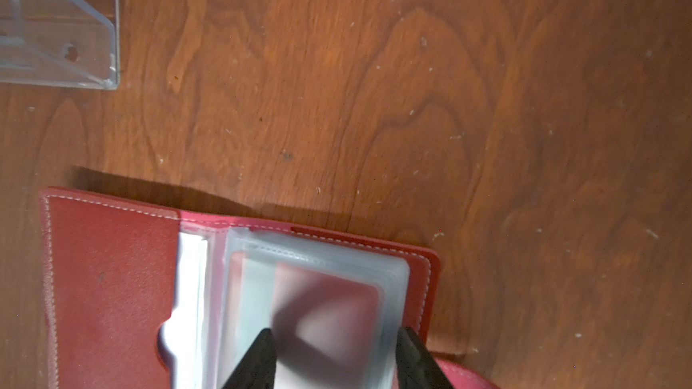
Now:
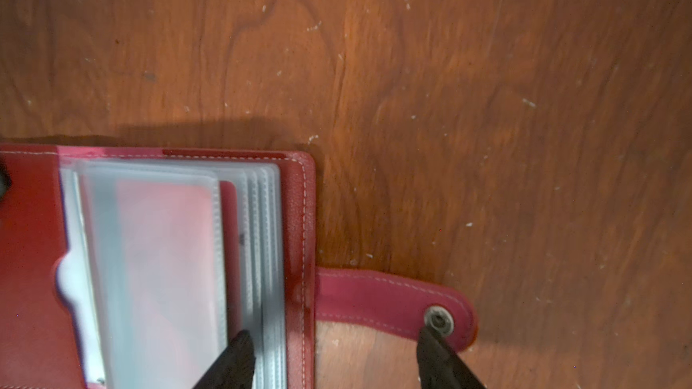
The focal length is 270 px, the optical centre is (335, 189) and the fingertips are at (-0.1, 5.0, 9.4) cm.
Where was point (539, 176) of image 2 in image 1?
[653, 301]
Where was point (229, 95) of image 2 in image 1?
[362, 184]
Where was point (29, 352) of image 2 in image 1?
out of view
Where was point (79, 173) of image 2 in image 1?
[215, 244]
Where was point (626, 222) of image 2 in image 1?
out of view
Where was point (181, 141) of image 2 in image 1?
[307, 219]
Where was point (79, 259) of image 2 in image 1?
[191, 320]
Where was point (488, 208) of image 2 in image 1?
[599, 323]
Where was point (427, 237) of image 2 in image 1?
[535, 341]
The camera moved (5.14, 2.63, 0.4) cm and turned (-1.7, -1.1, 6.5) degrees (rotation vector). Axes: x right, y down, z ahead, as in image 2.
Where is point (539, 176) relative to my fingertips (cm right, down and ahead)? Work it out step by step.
Same point in image 1: (653, 301)
Lens distortion: small
With the camera's turn undone = (653, 301) rotated by (1.7, 1.1, -6.5) degrees = (673, 257)
Parallax in x = 673 - 539 = 134 px
Pixels from centre = 673 - 335 = 338 px
Depth = (focal length · move right - pixels from centre · move ahead) / parallax = (270 · 5.14 - 338 · 0.4) / 134 = (1387.8 - 135.2) / 134 = 1252.6 / 134 = 9.3 cm
Right of the camera = (x - centre x) · depth / focal length = (539 - 335) · 9.3 / 270 = 7.0 cm
Down from the camera = (y - centre y) · depth / focal length = (176 - 189) · 9.3 / 270 = -0.4 cm
Offset = (right, down, depth) - fingertips = (7.0, -0.4, 9.3) - (-0.1, 5.0, 9.4) = (7.1, -5.4, -0.1) cm
Between the fingers? no
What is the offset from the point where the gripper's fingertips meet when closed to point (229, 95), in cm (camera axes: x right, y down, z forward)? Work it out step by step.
Same point in image 1: (362, 184)
Lens distortion: small
With the camera's turn undone = (362, 184) rotated by (1.7, 1.1, -6.5) degrees = (366, 173)
Parallax in x = 366 - 229 = 137 px
Pixels from centre = 366 - 335 = 31 px
Depth = (focal length · move right - pixels from centre · move ahead) / parallax = (270 · 5.14 - 31 · 0.4) / 137 = (1387.8 - 12.4) / 137 = 1375.4 / 137 = 10.0 cm
Right of the camera ≈ -4.0 cm
Down from the camera ≈ -3.3 cm
Offset = (right, down, depth) - fingertips = (-4.0, -3.3, 10.0) - (-0.1, 5.0, 9.4) = (-3.9, -8.3, 0.6) cm
Between the fingers? no
